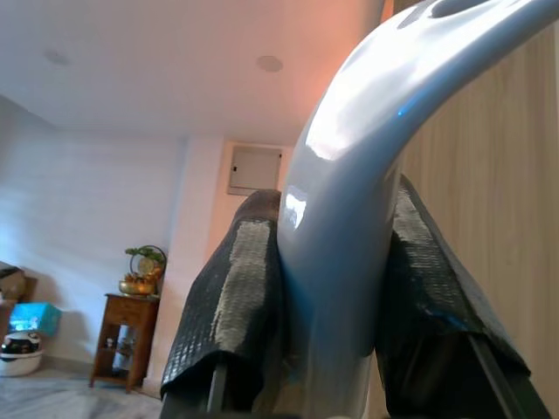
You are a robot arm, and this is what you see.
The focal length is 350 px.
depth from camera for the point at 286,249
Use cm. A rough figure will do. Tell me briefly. 7 cm, roughly.
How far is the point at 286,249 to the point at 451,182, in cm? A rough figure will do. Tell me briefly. approx 98 cm
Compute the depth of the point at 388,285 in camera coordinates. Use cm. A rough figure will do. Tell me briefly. 6 cm.
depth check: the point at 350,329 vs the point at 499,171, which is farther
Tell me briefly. The point at 499,171, by depth.
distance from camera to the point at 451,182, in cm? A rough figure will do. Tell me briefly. Around 93 cm.
